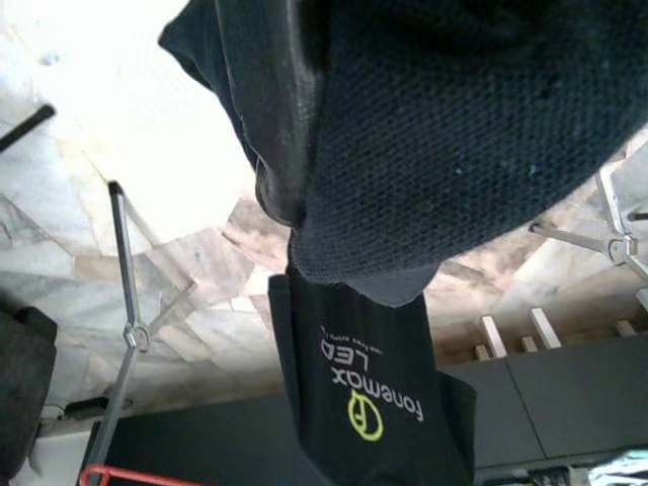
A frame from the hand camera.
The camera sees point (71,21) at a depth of 72 centimeters.
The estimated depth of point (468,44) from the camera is 7 centimeters.
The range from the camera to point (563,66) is 6 centimeters.
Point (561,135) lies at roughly 7 centimeters from the camera.
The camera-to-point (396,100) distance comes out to 7 centimeters.
